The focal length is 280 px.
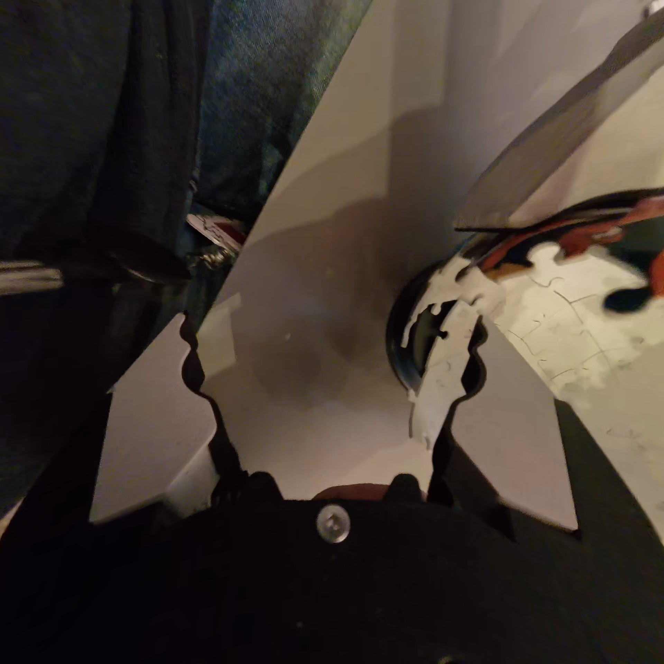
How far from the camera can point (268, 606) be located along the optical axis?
4.1 centimetres

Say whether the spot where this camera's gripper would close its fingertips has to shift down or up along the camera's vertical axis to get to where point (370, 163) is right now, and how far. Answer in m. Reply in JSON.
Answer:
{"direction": "up", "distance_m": 0.071}

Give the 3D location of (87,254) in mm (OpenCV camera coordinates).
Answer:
(-69, -22, 79)

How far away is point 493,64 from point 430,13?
0.04 m

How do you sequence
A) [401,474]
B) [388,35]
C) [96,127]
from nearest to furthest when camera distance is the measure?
[401,474], [96,127], [388,35]

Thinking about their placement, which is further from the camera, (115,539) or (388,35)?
(388,35)

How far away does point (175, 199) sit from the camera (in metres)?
0.13

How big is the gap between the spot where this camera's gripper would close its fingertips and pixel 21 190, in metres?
0.12

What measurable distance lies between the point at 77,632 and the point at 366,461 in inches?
5.83

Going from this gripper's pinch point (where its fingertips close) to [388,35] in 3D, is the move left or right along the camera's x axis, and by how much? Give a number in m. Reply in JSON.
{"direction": "right", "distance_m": 0.026}

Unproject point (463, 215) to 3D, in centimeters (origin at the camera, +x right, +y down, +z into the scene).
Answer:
(3.8, -3.3, 8.0)

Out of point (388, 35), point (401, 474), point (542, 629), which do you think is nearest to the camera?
point (542, 629)

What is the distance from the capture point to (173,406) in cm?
7.6

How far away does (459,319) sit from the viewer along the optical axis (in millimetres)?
142

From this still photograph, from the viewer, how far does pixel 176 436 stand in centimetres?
6.9

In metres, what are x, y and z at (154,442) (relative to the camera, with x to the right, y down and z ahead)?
(-0.042, 0.026, 0.067)

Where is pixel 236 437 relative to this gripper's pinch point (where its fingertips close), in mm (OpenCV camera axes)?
(-54, 74, 4)

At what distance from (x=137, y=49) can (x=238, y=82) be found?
0.236 ft

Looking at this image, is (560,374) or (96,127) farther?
(560,374)

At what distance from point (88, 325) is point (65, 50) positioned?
82 mm

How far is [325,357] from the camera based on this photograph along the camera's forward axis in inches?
6.13

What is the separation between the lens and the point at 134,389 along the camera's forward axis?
8.1 cm

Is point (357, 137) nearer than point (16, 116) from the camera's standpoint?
No

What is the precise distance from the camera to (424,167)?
0.14 meters

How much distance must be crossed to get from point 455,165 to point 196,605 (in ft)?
0.61

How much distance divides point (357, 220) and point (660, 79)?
0.364 ft

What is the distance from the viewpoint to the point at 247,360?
150 millimetres
